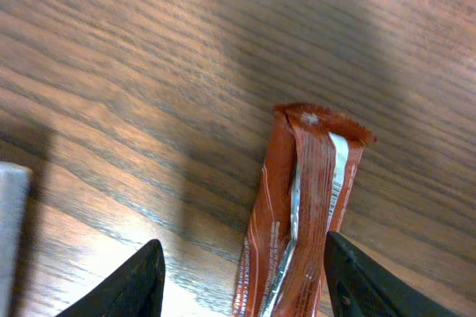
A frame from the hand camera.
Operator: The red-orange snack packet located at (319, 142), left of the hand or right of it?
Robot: right
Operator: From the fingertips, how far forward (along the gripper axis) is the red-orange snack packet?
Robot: about 40 millimeters
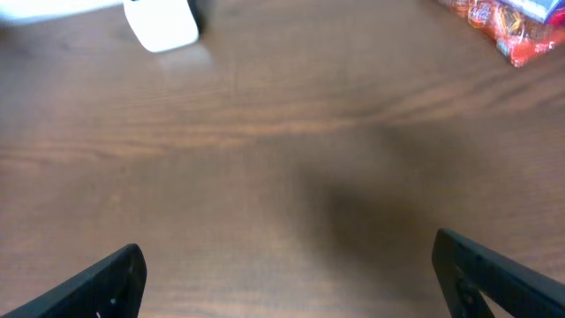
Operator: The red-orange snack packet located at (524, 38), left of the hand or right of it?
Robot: right
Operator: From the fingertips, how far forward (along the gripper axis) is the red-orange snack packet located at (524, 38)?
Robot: about 249 millimeters
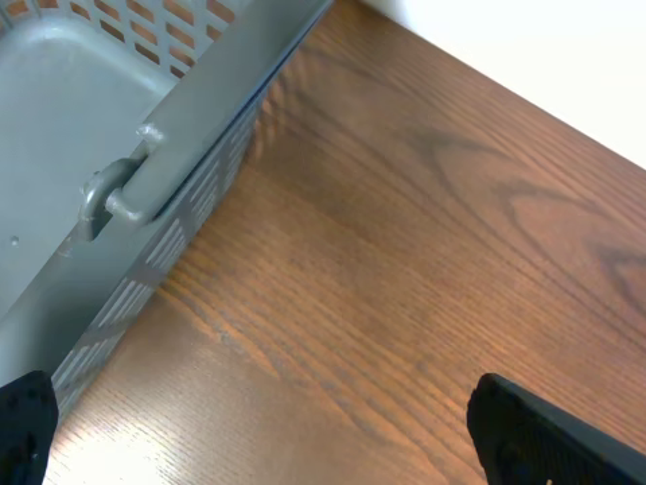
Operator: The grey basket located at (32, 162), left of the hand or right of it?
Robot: left
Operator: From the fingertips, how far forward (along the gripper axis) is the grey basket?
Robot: about 297 millimeters
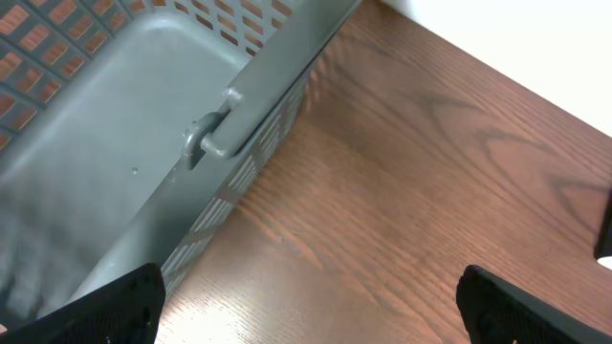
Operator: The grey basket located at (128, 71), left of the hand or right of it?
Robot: left
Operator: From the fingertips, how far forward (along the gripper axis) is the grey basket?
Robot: about 332 millimeters
